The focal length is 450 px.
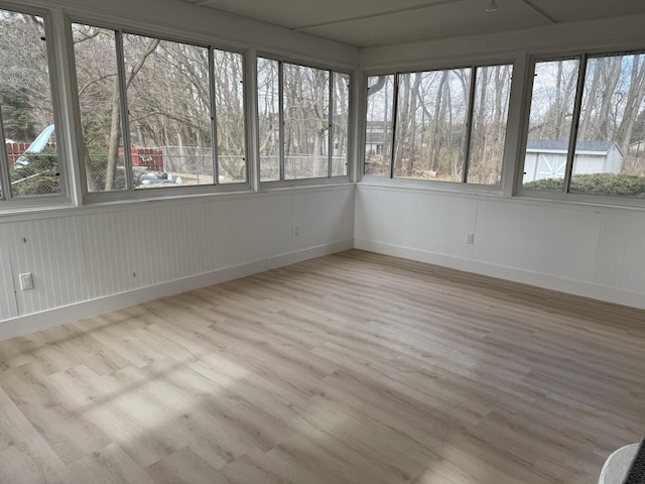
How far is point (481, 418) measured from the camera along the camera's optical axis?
248 centimetres

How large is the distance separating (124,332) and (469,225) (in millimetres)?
3748

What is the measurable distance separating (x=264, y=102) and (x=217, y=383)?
3165 millimetres

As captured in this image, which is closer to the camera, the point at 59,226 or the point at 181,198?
the point at 59,226

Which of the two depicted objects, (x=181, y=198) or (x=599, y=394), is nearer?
(x=599, y=394)

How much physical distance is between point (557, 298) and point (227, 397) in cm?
338

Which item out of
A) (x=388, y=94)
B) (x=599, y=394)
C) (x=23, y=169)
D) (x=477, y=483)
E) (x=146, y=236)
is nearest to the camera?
(x=477, y=483)

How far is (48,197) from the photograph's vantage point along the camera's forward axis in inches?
136

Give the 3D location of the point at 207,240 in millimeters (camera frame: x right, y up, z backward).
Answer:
(-1151, 15, -4500)

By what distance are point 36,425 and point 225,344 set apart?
1.24 meters

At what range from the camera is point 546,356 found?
3227 millimetres

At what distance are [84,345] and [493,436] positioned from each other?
9.03ft

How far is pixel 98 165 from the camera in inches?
146

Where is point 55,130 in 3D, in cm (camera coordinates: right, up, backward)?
(-202, 85, -343)

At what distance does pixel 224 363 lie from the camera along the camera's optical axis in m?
3.02

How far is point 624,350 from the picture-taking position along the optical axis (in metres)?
3.33

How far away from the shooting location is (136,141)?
390cm

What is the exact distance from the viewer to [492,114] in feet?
16.2

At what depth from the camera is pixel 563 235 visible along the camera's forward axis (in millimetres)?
4543

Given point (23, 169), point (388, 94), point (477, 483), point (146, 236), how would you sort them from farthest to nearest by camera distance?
point (388, 94)
point (146, 236)
point (23, 169)
point (477, 483)

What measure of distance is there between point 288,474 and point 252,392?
70 cm

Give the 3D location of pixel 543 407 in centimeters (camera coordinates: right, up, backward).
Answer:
(128, -96, -260)

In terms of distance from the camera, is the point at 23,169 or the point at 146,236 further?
the point at 146,236
